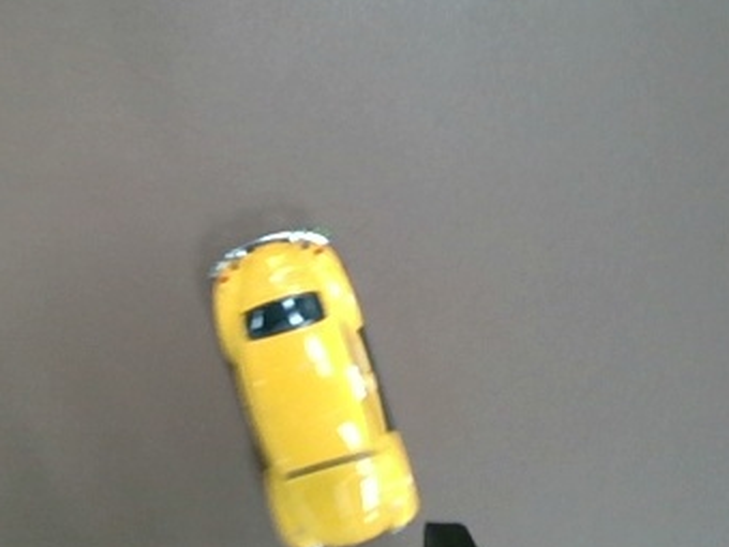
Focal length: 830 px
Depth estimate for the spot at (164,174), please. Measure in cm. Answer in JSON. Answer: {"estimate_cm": 27.9}
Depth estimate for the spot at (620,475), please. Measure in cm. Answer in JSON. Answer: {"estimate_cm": 30.9}
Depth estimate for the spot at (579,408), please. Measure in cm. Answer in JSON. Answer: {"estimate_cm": 30.4}
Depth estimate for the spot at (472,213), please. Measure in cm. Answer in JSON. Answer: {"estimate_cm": 29.1}
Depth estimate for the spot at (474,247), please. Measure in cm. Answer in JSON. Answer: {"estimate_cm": 29.3}
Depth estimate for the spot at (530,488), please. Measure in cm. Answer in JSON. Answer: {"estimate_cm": 30.7}
